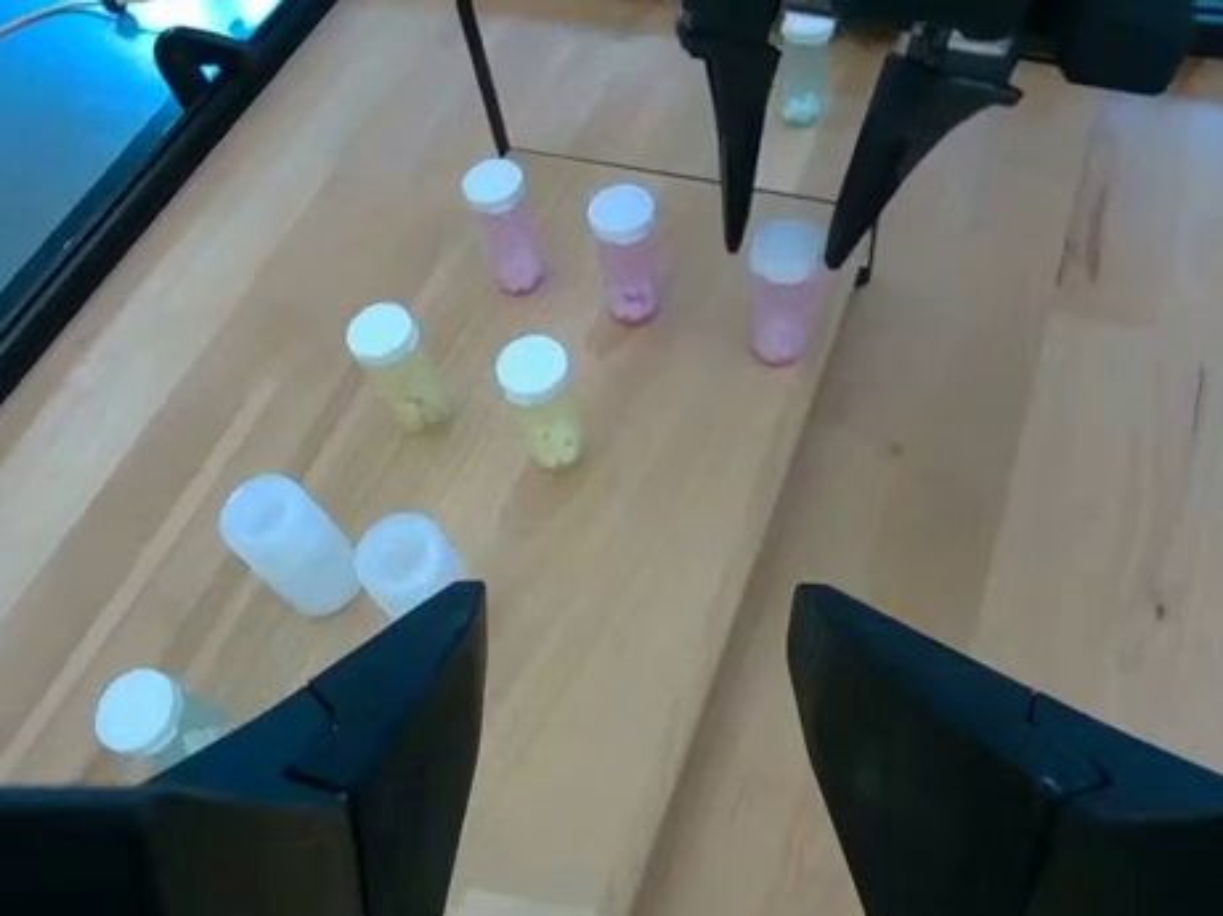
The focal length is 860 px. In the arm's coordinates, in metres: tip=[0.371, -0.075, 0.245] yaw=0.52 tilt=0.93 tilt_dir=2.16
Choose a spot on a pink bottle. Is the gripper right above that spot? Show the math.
Pink bottle: pixel (783, 288)
Where the gripper would land: (657, 902)
Gap right in the image ~ 0.062 m
Gap up in the image ~ 0.197 m
Image right, in the arm's axes = (cos(yaw), sin(yaw)) = (cos(0.52), sin(0.52)) = (0.868, 0.497)
Image up, in the arm's axes = (-sin(yaw), cos(yaw)) = (-0.497, 0.868)
Move = gap right * image right + gap up * image up = 0.062 * (0.868, 0.497) + 0.197 * (-0.497, 0.868) = (-0.044, 0.202) m
New position = tip + move = (0.371, -0.075) + (-0.044, 0.202) = (0.327, 0.127) m
Distance to move = sqrt((-0.044)**2 + 0.202**2) = 0.207 m
Lined up (within 0.02 m)? 0.207 >= 0.02, so no
